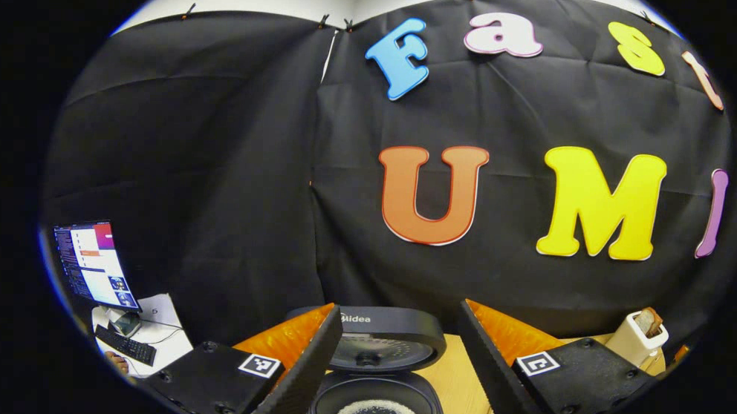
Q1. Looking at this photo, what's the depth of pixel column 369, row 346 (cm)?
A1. about 27.7 cm

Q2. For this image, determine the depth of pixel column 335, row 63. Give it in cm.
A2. about 77.9 cm

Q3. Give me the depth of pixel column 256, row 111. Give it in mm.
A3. about 682 mm

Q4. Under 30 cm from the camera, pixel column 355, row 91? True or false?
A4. false

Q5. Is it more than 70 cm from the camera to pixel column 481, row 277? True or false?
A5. false

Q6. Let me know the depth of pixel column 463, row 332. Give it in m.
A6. about 0.116 m

